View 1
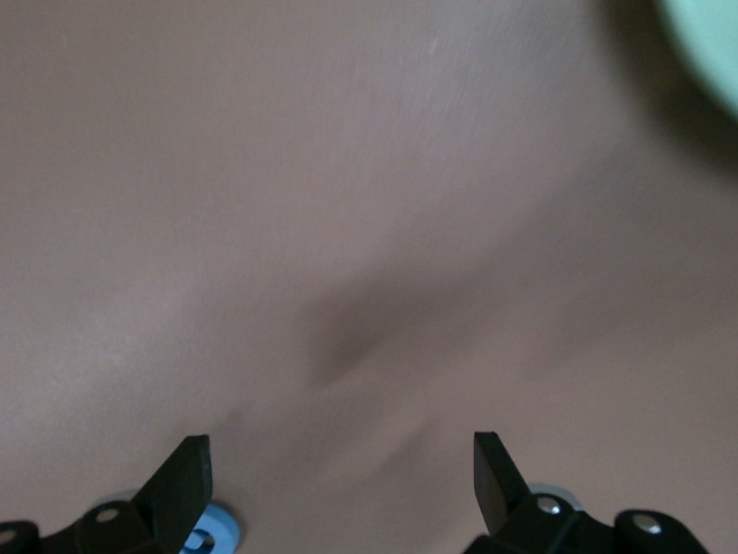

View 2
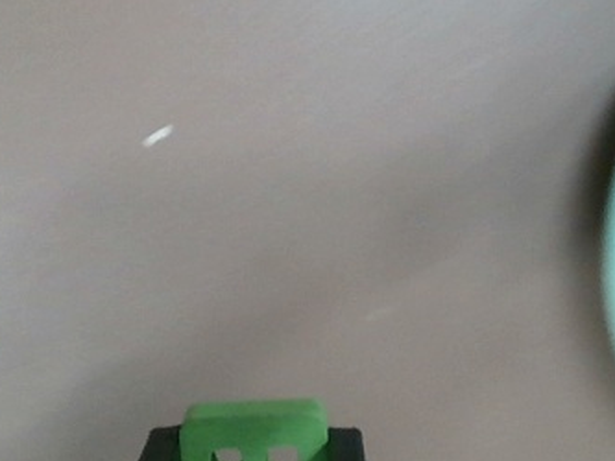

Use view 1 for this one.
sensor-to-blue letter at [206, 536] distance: 204 mm.
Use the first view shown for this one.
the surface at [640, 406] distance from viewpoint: 197 mm.
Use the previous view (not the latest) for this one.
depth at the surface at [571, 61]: 176 mm.
